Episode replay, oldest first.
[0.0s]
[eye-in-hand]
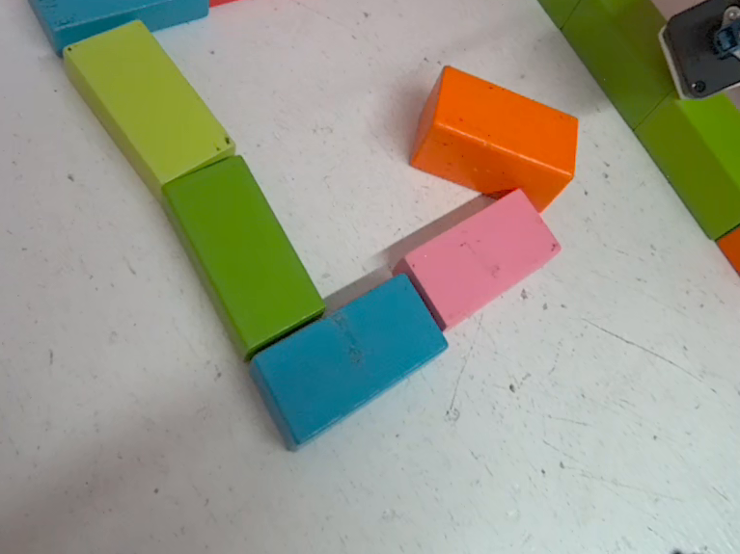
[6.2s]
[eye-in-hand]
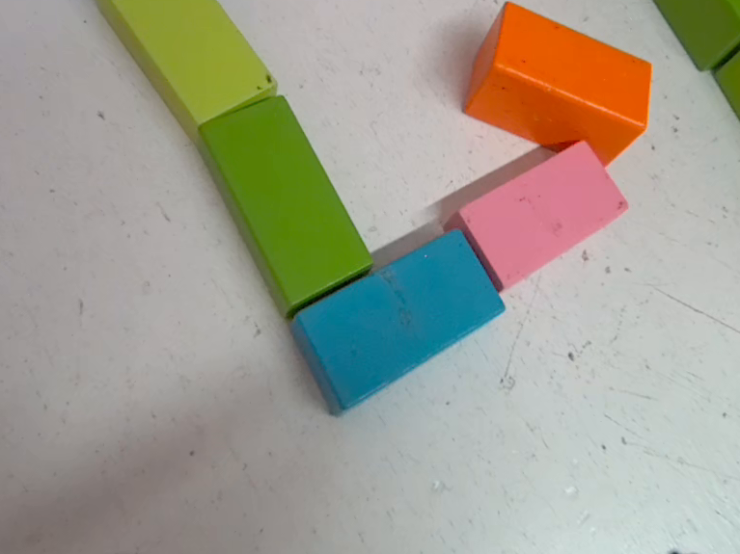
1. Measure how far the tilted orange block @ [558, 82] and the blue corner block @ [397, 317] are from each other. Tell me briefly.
Roughly 4 inches in a straight line.
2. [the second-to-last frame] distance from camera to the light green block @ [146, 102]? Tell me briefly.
I'd say 9 inches.
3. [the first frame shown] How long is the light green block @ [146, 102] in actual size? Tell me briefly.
Around 2 inches, longest side.
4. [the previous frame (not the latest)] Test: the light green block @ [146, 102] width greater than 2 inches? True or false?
false
